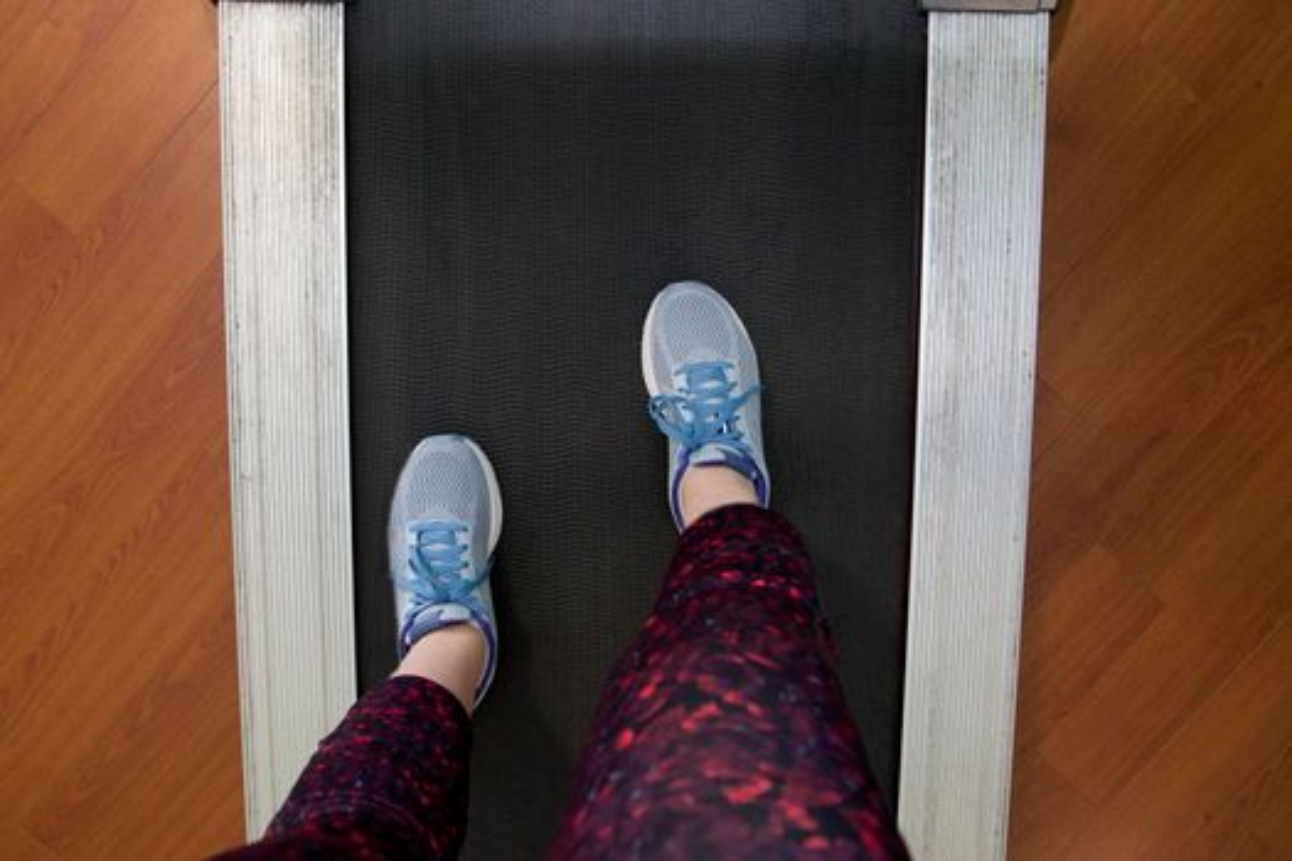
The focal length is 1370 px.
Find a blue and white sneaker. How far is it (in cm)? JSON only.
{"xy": [446, 544], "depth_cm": 130.2}
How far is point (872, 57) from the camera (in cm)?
129.0
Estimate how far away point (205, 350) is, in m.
1.360
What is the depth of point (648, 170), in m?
1.297
